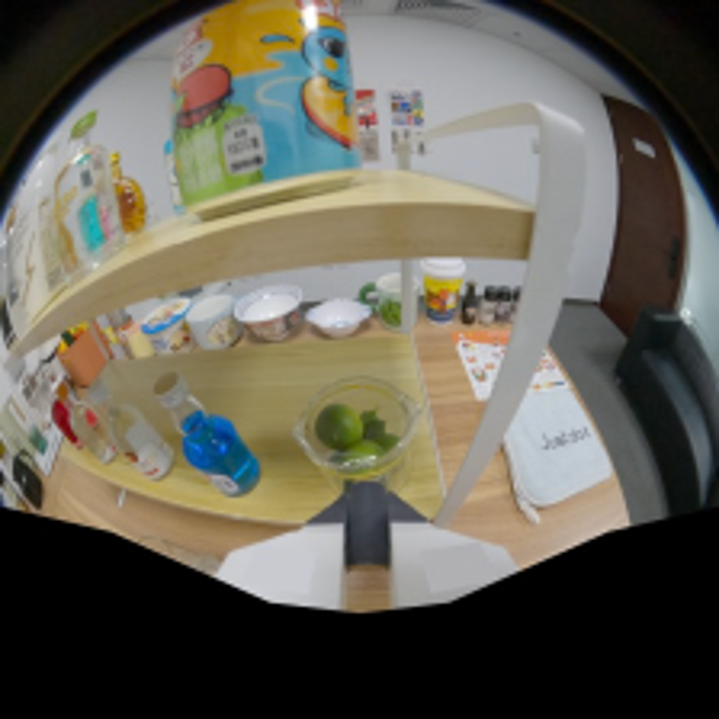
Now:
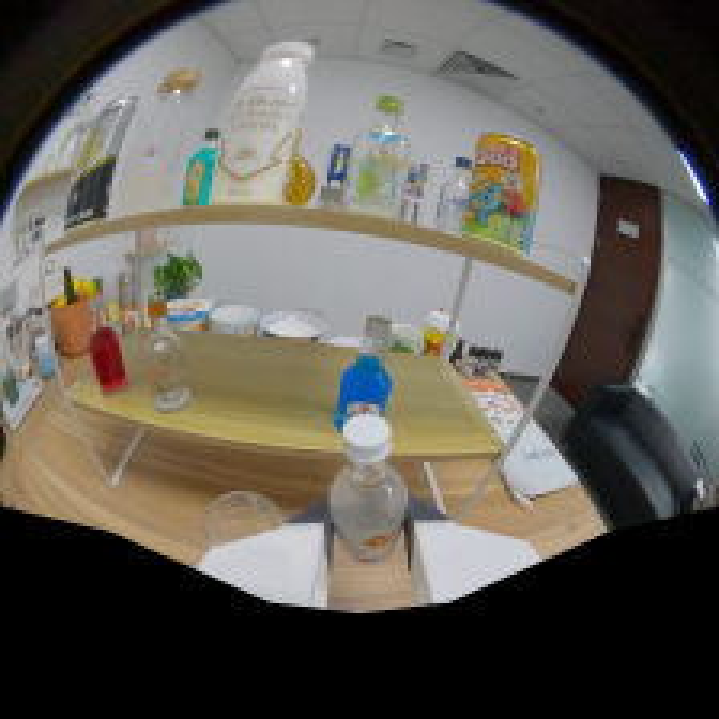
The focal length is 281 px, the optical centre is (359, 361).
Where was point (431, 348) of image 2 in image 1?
[434, 298]
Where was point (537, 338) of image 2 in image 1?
[580, 258]
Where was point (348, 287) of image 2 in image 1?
hidden
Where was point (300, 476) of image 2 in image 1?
hidden
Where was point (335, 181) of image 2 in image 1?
hidden
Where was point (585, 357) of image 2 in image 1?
[630, 279]
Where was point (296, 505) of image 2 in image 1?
hidden
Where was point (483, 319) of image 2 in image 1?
hidden
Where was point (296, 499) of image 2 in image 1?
hidden
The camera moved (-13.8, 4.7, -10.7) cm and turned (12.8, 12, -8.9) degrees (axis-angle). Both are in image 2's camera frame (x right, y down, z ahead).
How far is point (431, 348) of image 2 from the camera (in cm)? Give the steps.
Match in image 1: (434, 298)
Lens distortion: small
Corrected for the turn = (434, 298) rotated by (-12.8, -12, 8.9) degrees = (376, 370)
Parallax in x = 376 - 431 = -55 px
Pixels from centre = 376 - 359 = 17 px
Depth = (focal length · move right - pixels from centre · move ahead) / parallax = (281 · (-13.8) - 17 · (-10.7)) / (-55) = (-3877.8 - (-181.9)) / (-55) = -3695.9 / (-55) = 67.2 cm
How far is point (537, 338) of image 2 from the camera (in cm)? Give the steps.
Match in image 1: (580, 258)
Lens distortion: too large to triangulate
Estimated depth ≈ 234.9 cm
